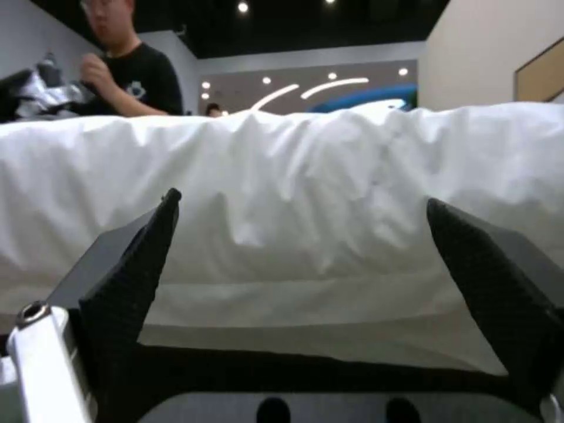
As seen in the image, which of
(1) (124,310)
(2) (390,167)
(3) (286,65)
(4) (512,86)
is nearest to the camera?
(1) (124,310)

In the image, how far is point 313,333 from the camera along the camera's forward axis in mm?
288

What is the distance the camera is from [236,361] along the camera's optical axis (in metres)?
0.34

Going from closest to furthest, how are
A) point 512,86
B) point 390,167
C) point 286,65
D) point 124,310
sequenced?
point 124,310
point 390,167
point 512,86
point 286,65

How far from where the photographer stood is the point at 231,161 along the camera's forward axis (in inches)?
11.72

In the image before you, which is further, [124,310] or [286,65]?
[286,65]

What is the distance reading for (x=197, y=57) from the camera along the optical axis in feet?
14.38

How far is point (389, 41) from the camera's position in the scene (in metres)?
4.09

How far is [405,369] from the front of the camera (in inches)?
12.54

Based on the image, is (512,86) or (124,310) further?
(512,86)

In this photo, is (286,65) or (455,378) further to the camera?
(286,65)

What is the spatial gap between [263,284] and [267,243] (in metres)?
0.03

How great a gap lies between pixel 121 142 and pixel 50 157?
81 mm

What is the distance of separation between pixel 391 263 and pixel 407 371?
12.5cm

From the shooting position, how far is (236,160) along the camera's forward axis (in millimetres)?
298

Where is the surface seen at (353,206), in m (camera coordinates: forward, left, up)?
(0.267, -0.066, 0.003)

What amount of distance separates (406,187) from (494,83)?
2244 mm

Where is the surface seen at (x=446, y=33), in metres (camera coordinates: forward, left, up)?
(2.659, -1.545, 1.251)

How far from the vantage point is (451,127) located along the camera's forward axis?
27.6cm

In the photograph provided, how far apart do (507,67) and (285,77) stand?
9.411 ft

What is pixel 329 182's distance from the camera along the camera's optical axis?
276 mm

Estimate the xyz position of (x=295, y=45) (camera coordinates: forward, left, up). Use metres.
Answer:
(4.182, -0.189, 1.824)

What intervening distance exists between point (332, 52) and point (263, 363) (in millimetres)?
4291
